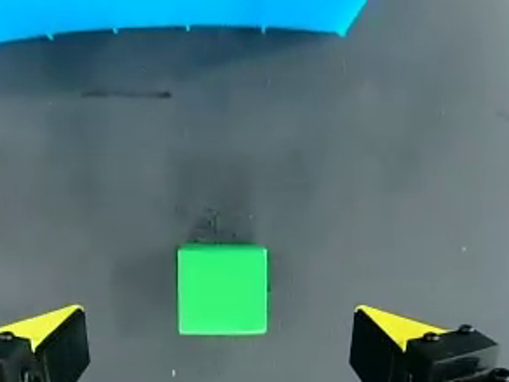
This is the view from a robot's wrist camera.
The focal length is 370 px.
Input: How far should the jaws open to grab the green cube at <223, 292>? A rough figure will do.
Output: The green cube at <223, 292> is roughly 3 cm across.
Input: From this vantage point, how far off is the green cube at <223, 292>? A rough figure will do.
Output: The camera is separated from the green cube at <223, 292> by 12 cm.
